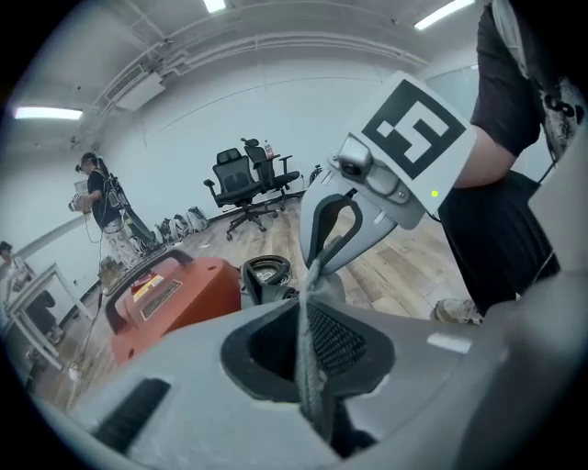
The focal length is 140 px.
Find the depth of the point at (244, 205).
Answer: 1.51 m
Estimate how far from the lens the point at (341, 116) is.
Answer: 2.09 m
Depth to the point at (254, 152), please.
Answer: 1.81 m
Find out if the point at (239, 170) is farther than 4 m from the camera
True or false?
Answer: false
Distance between the point at (244, 205) and the point at (239, 170) please
Answer: 0.60 m
Compute the depth of the point at (317, 167) in camera coordinates.
Answer: 2.25 m
What's the camera's distance to the point at (195, 240)?
Answer: 1.72 m
Distance between the point at (317, 167) and the point at (254, 152) please
Answer: 1.06 m
